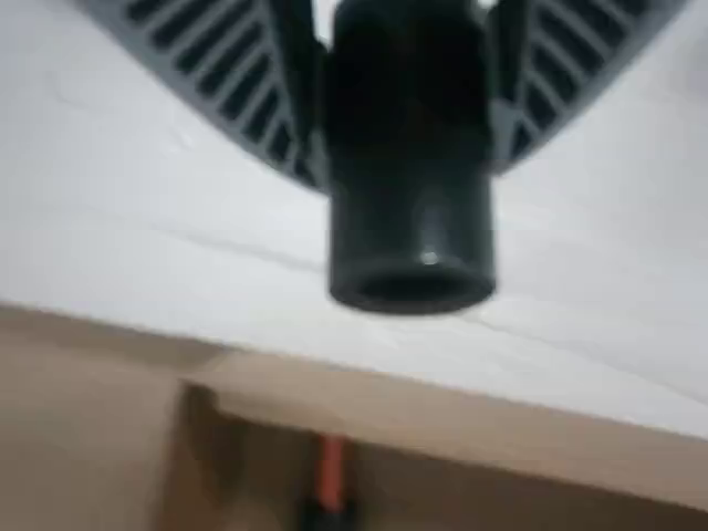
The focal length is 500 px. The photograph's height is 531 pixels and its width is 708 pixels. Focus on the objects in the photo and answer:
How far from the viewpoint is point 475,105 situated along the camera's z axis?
110 millimetres

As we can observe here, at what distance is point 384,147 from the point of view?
10.5 centimetres

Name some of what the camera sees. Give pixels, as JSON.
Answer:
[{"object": "matte black tube sleeve", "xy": [412, 220]}]

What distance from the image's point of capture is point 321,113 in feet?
0.382
